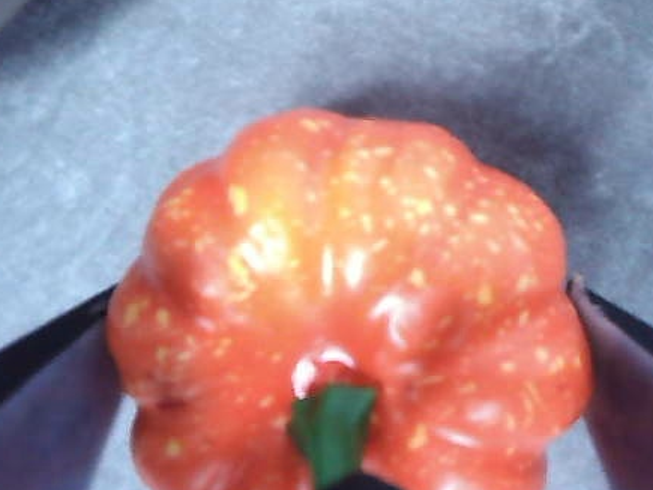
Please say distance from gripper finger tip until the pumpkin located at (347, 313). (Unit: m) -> 0.035 metres
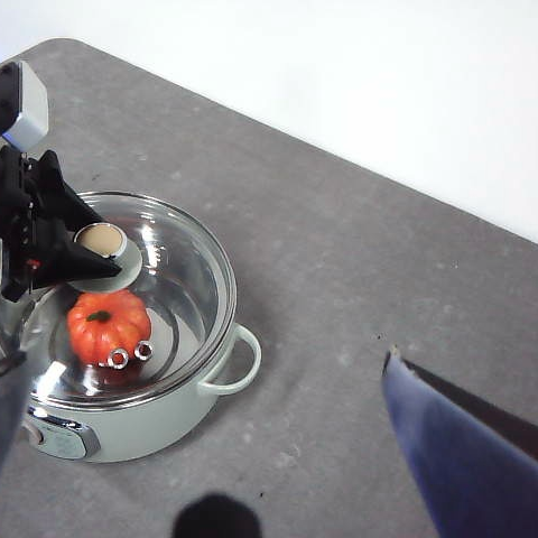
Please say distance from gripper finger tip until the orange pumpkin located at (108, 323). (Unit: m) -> 0.357 metres
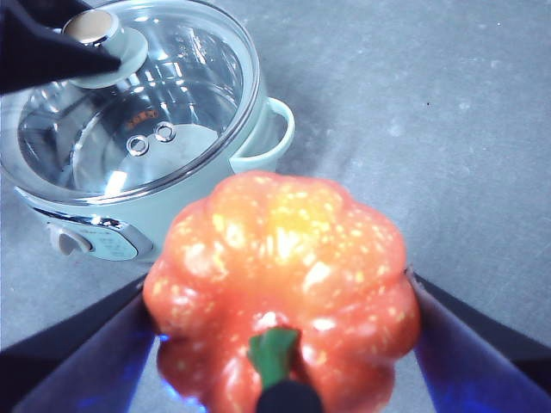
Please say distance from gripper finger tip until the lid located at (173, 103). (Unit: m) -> 0.378 metres
